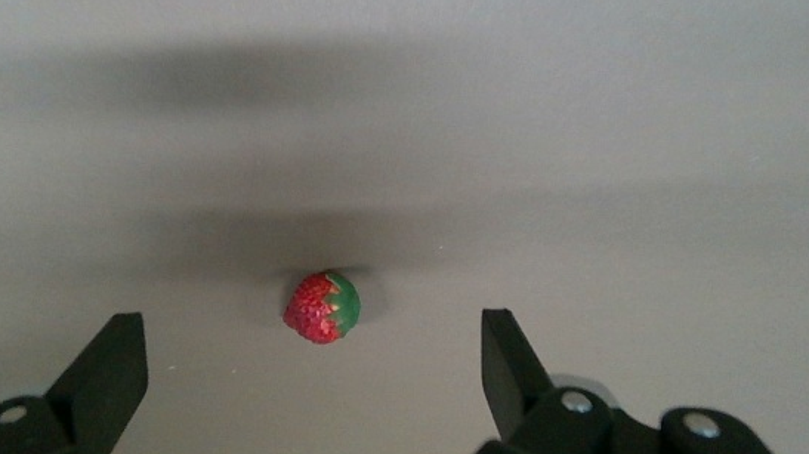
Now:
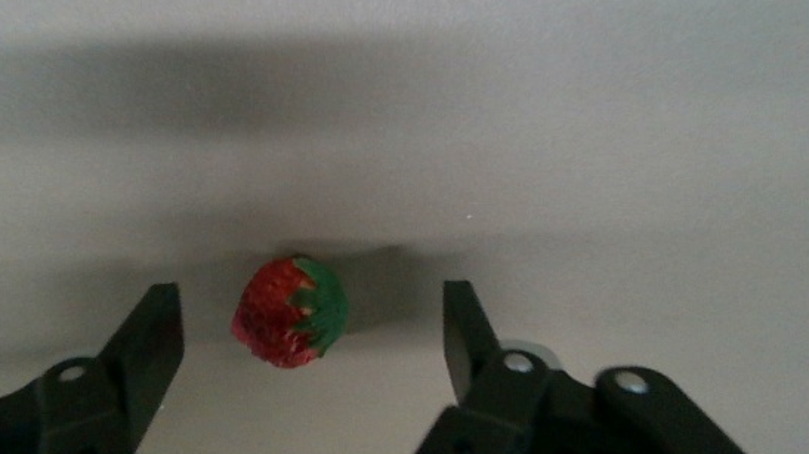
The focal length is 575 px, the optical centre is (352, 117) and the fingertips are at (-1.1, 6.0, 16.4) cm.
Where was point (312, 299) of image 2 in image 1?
[339, 300]
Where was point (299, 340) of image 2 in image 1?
[329, 326]
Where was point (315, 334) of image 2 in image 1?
[340, 322]
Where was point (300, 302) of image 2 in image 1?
[331, 301]
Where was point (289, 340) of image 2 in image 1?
[322, 326]
